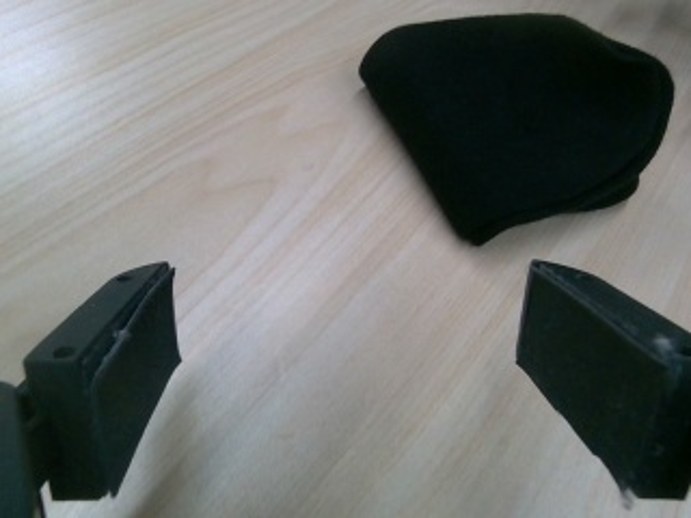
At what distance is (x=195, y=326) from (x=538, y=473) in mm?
103

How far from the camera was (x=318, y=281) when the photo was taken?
0.484ft

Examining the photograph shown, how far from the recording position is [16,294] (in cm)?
12.3

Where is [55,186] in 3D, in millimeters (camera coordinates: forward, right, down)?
(142, -93, -23)

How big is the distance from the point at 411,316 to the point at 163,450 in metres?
0.081

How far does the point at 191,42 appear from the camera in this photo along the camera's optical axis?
19.1cm

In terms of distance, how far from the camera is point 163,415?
11.7 centimetres

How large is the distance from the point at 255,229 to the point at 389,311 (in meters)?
0.050

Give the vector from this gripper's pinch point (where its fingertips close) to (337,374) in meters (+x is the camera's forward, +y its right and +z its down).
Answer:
(0.020, -0.001, 0.025)

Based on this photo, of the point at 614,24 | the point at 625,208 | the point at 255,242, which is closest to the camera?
the point at 255,242

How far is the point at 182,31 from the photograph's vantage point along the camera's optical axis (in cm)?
19.2

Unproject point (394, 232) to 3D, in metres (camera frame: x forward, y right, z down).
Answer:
(0.164, 0.016, -0.009)

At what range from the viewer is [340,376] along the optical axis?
0.438 feet

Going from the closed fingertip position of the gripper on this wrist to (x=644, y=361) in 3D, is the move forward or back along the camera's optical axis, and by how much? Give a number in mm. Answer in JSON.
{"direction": "back", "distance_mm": 44}

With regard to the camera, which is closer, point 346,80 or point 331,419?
point 331,419

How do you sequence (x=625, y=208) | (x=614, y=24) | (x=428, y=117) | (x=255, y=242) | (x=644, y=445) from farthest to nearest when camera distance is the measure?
1. (x=614, y=24)
2. (x=625, y=208)
3. (x=428, y=117)
4. (x=255, y=242)
5. (x=644, y=445)

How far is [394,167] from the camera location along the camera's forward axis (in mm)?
180

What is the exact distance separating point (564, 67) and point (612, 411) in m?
0.146

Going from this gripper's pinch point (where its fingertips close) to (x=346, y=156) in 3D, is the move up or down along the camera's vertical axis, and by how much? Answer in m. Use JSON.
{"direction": "up", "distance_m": 0.046}

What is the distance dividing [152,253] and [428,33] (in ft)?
0.434

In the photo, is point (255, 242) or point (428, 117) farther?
point (428, 117)

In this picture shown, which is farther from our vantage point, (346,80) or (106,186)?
(346,80)

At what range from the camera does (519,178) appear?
165mm

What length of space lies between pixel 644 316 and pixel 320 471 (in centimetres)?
8.2

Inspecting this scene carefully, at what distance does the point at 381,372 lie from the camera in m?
0.137

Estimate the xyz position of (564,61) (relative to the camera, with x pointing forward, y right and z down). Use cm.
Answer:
(18.0, 8.0, -7.3)

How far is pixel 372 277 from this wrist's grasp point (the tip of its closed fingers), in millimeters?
40
